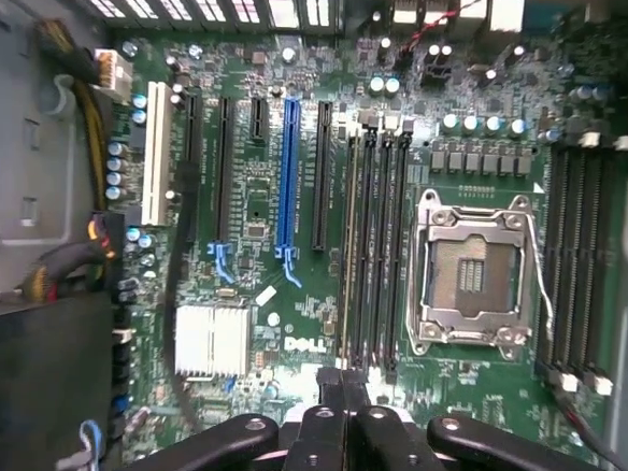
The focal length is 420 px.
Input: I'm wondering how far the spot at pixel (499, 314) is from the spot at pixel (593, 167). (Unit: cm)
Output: 11 centimetres
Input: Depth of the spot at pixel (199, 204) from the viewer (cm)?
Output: 27 centimetres
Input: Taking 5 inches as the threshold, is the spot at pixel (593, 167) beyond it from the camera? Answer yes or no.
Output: yes
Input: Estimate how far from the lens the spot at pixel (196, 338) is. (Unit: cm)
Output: 26 centimetres
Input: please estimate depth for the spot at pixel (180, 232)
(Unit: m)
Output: 0.26 metres
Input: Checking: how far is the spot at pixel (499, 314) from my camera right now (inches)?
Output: 10 inches
